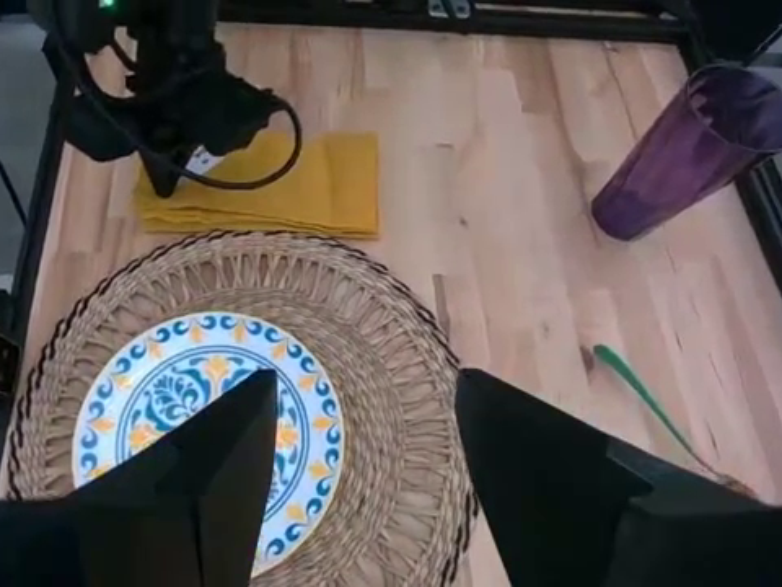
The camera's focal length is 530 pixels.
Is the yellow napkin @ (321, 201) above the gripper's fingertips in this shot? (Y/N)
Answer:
Y
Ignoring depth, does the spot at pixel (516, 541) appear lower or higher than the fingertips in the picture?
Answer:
lower
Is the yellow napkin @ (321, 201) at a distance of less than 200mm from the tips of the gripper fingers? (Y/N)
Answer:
N
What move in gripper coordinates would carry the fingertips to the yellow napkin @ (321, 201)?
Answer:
left: 5mm; down: 39mm; forward: 420mm
